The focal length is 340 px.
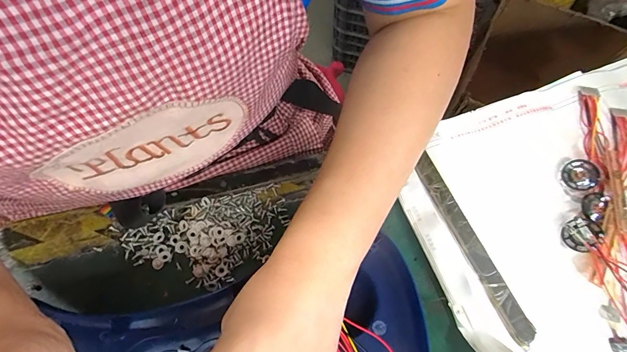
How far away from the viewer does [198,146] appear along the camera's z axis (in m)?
0.244

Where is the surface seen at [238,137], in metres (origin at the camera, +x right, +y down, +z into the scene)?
(-0.060, -0.031, 0.268)

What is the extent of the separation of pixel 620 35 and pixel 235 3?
1326 millimetres

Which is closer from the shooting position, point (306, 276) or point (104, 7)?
point (104, 7)

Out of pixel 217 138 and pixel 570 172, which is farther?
pixel 570 172

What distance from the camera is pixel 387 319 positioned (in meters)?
0.252

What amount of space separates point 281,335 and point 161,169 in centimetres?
15.0

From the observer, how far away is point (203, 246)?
0.292m

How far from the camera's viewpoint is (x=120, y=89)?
0.158 m

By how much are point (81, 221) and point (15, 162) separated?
0.534 feet

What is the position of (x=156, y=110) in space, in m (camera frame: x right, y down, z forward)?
(-0.085, -0.036, 0.182)

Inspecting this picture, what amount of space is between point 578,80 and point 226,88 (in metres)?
0.370

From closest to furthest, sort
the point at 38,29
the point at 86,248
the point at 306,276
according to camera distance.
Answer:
1. the point at 38,29
2. the point at 306,276
3. the point at 86,248

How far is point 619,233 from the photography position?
0.944ft

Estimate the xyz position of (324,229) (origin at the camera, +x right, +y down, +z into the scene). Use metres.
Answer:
(0.007, 0.031, 0.194)

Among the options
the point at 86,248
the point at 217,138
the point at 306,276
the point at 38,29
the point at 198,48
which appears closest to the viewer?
the point at 38,29

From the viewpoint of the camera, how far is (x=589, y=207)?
29.9 centimetres

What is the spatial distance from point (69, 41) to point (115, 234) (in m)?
0.217

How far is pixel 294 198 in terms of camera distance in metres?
0.316

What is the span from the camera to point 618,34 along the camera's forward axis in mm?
1010

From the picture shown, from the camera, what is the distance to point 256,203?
0.312m

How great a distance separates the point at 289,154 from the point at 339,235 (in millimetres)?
161

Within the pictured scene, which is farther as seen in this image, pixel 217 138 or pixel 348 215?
pixel 217 138
